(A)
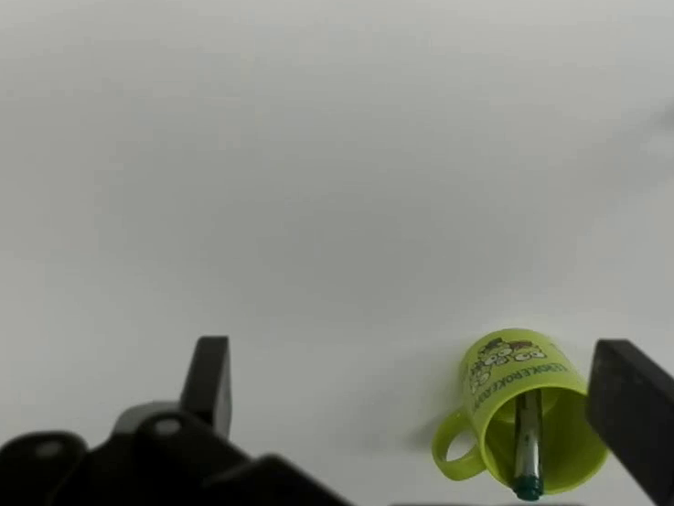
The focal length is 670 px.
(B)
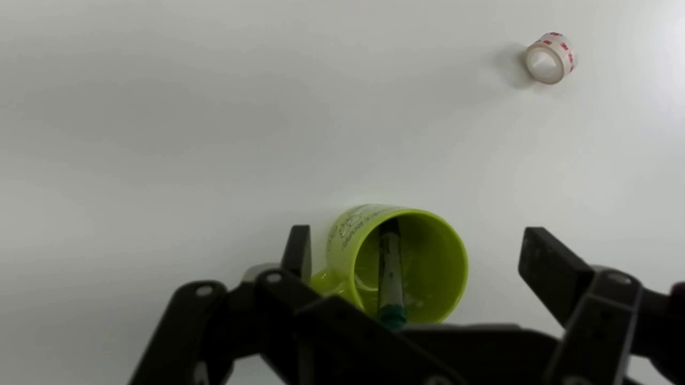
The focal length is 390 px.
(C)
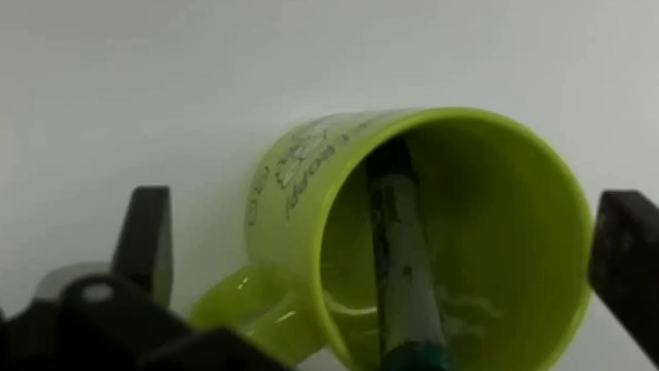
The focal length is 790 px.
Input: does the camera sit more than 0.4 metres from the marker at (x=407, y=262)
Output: No.
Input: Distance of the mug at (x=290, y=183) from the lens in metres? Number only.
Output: 0.250
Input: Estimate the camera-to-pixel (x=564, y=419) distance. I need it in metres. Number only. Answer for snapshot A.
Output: 0.511
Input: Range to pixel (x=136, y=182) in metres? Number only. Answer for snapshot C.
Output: 0.292
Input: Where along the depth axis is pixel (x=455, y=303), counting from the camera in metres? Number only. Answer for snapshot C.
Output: 0.288
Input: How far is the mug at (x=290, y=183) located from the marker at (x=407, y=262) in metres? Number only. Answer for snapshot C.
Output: 0.043
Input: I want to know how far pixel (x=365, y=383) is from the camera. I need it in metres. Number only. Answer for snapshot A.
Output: 0.545
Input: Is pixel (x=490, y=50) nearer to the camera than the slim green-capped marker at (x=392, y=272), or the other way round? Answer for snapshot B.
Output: slim green-capped marker at (x=392, y=272)
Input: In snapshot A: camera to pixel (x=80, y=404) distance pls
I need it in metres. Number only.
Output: 0.553
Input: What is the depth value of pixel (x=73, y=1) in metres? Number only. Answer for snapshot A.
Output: 0.465
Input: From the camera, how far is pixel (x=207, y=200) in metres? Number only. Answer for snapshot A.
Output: 0.504
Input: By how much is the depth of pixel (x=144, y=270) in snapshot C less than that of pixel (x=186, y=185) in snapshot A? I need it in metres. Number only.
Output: 0.377
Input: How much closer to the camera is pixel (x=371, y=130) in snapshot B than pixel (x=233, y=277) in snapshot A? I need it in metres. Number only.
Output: 0.164
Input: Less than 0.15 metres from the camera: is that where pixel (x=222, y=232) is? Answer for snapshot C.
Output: No.
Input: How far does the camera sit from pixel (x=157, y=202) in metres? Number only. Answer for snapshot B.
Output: 0.319
